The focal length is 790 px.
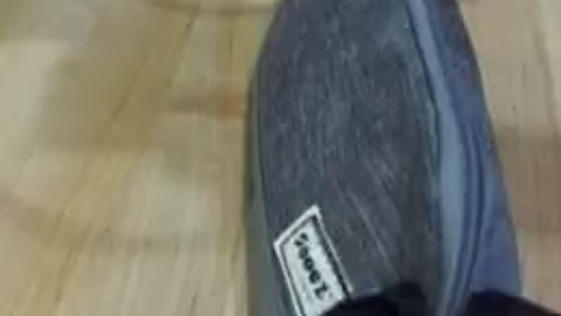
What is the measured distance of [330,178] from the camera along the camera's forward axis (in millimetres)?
231

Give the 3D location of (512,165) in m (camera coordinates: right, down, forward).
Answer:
(0.102, 0.004, 0.355)

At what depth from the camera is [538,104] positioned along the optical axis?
0.391m

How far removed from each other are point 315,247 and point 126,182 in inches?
4.52

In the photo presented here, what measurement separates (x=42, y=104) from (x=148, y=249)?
9.5 cm

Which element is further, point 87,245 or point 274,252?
point 87,245

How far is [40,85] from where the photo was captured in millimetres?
353

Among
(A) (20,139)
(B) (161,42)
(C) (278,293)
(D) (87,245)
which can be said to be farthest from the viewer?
(B) (161,42)

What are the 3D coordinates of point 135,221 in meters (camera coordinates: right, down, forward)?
(-0.056, 0.025, 0.300)

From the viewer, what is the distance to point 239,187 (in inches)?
12.66

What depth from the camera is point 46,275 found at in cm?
27.6

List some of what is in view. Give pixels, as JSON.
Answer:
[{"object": "bag", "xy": [382, 150]}]

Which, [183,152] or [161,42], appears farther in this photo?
[161,42]

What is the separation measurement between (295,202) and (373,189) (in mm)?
28

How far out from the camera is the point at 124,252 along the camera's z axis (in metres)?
0.288

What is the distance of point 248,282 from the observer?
0.285 m

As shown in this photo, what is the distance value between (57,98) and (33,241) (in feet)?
0.277

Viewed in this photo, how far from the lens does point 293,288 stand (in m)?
0.227
